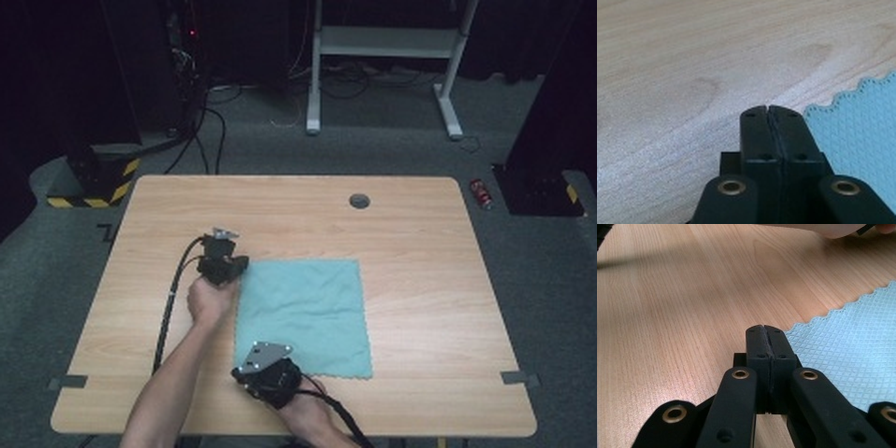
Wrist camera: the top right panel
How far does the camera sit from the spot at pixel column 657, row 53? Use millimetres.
Roughly 126 millimetres from the viewpoint.
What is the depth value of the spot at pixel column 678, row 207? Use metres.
Roughly 0.102 metres from the viewpoint.
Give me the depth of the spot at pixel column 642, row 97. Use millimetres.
Depth: 117 millimetres.
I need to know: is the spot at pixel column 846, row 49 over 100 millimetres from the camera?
yes
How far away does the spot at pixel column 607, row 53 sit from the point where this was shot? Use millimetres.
The spot at pixel column 607, row 53 sits about 123 millimetres away.
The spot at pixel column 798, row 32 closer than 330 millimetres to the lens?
yes
